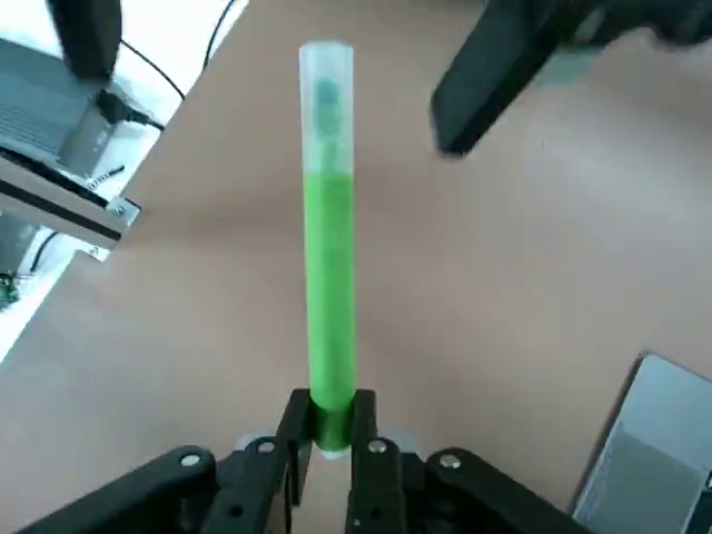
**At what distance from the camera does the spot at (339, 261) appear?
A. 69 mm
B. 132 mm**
B.

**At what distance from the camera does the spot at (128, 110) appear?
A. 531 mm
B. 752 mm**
A.

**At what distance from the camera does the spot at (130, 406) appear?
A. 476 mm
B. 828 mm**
A.

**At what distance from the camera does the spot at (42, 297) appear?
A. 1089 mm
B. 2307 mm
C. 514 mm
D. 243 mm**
C.

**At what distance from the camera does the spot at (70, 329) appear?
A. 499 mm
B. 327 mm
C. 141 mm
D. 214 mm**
A.

